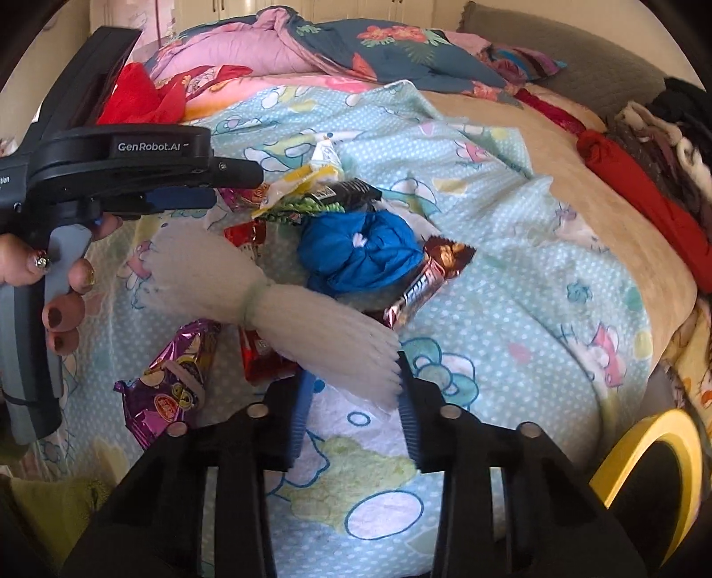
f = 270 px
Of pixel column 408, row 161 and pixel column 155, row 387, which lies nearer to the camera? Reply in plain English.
Comparing how far pixel column 408, row 161 and pixel column 155, row 387 are from the camera, the nearer is pixel column 155, row 387.
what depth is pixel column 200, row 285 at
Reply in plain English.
The distance between the lens and pixel column 200, row 285 is 9.4 cm.
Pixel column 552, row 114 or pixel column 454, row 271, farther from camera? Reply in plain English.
Out of pixel column 552, row 114 and pixel column 454, row 271, the one further from the camera is pixel column 552, row 114.
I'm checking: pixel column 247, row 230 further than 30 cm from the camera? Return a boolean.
false
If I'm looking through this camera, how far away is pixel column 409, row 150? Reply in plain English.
Pixel column 409, row 150 is at a depth of 25.3 cm.
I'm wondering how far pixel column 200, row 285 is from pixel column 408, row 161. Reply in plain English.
The estimated distance from pixel column 200, row 285 to pixel column 408, row 161 is 23.1 cm.
